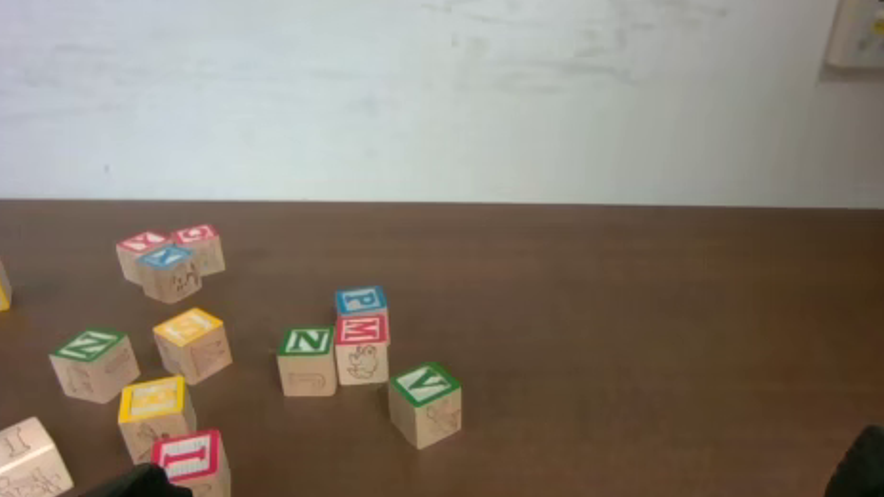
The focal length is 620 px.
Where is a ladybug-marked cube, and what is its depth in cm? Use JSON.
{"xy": [94, 362], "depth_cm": 34.8}
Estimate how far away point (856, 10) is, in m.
0.545
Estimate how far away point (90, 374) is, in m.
0.349
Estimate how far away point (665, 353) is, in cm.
41.3
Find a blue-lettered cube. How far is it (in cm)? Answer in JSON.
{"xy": [170, 278], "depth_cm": 45.0}
